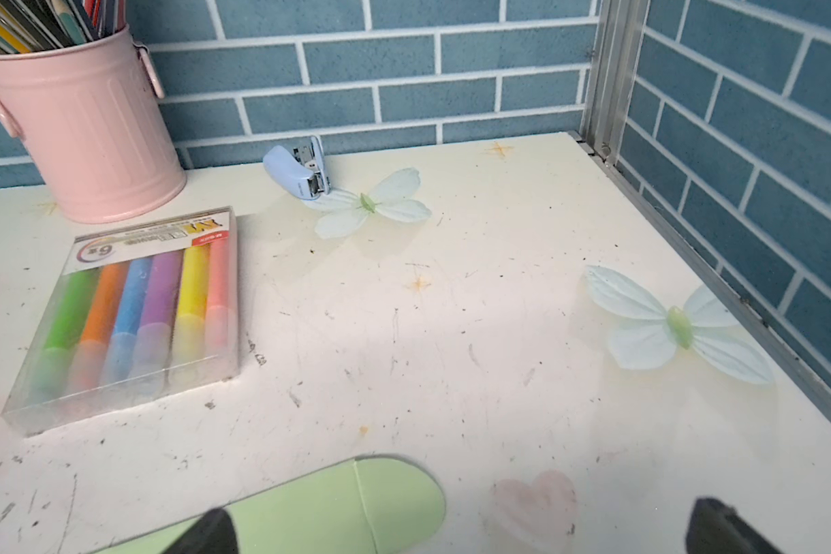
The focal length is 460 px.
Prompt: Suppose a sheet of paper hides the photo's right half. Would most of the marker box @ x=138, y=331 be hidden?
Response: no

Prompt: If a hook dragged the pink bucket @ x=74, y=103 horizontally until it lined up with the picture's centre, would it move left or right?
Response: right

